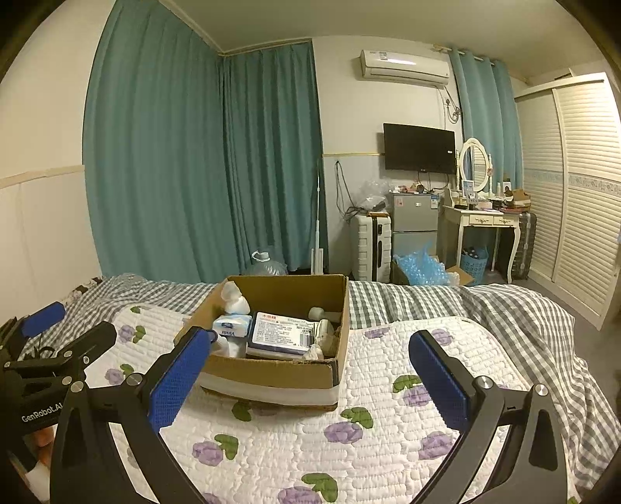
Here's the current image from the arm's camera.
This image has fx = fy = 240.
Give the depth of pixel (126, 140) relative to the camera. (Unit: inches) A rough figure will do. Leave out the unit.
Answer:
33
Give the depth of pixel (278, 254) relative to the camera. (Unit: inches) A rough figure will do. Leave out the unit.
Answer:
92
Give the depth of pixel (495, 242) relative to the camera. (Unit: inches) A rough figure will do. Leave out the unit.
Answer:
76
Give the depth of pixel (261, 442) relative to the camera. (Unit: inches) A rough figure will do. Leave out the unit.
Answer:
9
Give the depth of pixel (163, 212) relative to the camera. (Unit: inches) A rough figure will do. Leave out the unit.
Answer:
48
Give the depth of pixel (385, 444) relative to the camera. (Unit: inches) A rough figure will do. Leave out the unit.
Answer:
8
